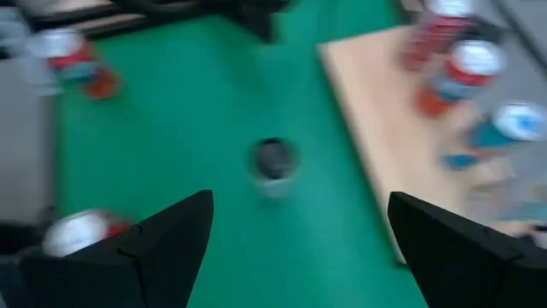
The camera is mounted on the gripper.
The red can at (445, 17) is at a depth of 39 centimetres.
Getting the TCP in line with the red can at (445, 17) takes 23 centimetres to the right and 10 centimetres up.
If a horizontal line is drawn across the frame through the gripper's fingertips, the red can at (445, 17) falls above it.
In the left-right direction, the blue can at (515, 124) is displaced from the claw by 27 centimetres to the right.
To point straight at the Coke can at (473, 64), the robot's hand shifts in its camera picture up.
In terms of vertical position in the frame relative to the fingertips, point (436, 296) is further down.
